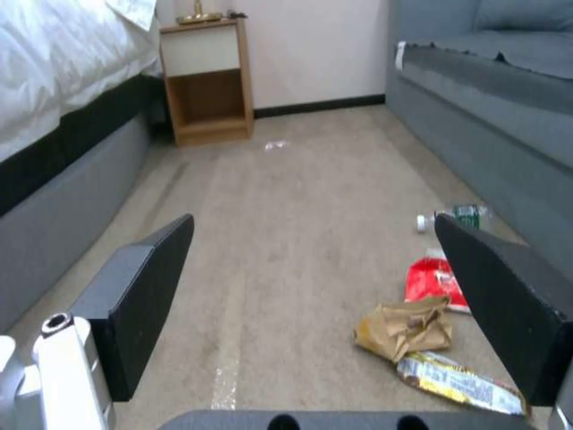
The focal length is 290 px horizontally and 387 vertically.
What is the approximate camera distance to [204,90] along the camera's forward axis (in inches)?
68.86

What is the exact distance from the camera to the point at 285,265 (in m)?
0.76

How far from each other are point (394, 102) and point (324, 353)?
4.475 ft

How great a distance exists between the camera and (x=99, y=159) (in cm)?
98.0

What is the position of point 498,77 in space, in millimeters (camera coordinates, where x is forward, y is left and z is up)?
(772, -558, 278)

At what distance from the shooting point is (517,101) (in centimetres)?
70.7

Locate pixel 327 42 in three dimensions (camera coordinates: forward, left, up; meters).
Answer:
(1.717, -0.231, 0.774)

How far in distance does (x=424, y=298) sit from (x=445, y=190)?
0.53 meters

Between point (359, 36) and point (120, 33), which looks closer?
point (120, 33)

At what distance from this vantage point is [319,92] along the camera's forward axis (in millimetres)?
1814

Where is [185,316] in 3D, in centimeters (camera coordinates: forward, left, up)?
(66.0, 23.1, -16.7)

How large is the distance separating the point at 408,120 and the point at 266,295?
1.09 m

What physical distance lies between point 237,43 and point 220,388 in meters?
1.23

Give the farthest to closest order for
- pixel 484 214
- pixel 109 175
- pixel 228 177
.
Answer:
pixel 228 177, pixel 109 175, pixel 484 214

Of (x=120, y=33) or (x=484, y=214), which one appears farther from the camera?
(x=120, y=33)

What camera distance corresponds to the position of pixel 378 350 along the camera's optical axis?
0.52m

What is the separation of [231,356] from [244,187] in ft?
2.09

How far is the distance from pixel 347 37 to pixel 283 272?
136.5 cm

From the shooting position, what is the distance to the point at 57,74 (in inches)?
30.23

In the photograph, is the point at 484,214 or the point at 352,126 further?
the point at 352,126

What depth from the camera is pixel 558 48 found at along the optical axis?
795 mm

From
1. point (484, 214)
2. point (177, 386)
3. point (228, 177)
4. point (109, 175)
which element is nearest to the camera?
point (177, 386)

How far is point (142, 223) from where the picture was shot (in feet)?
3.27
